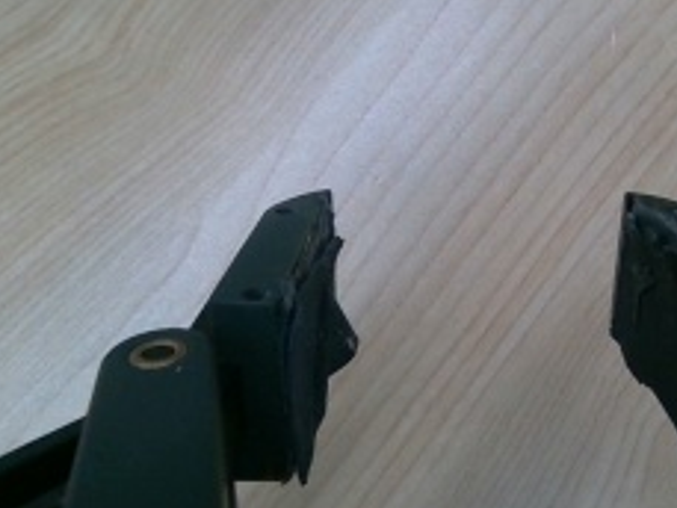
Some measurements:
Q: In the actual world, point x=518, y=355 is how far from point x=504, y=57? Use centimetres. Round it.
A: Approximately 8 cm
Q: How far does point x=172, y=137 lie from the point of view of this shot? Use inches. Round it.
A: Approximately 6 in
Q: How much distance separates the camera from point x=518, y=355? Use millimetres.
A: Approximately 154 mm
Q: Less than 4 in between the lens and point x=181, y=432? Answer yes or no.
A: Yes
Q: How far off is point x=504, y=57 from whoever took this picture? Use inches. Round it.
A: Approximately 7 in
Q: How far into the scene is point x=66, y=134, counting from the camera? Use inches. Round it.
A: Approximately 6 in
